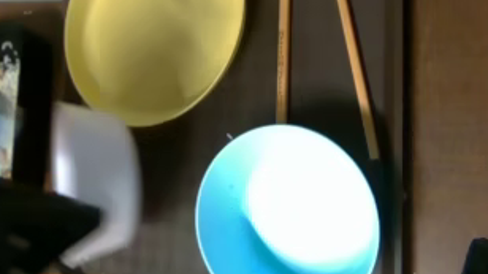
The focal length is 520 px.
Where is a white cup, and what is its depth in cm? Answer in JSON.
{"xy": [94, 154], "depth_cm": 34.4}
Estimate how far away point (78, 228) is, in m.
0.321
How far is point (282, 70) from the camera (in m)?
0.373
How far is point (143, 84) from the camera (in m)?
0.440
